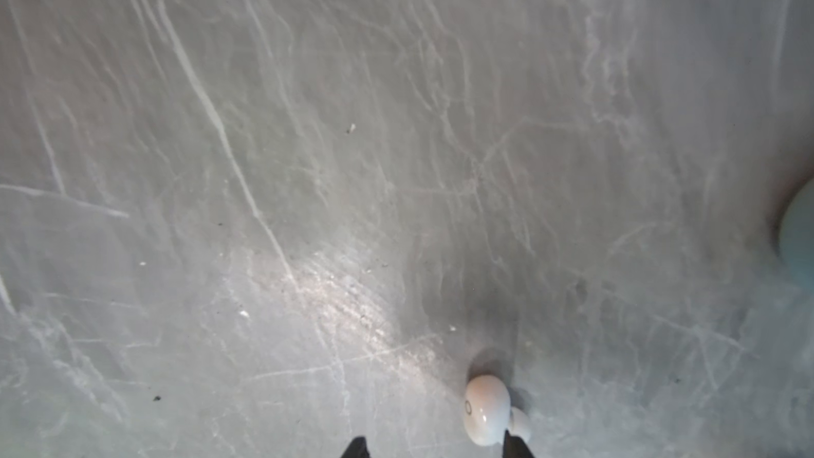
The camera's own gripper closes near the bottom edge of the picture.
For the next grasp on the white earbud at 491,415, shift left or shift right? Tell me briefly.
My answer: right.
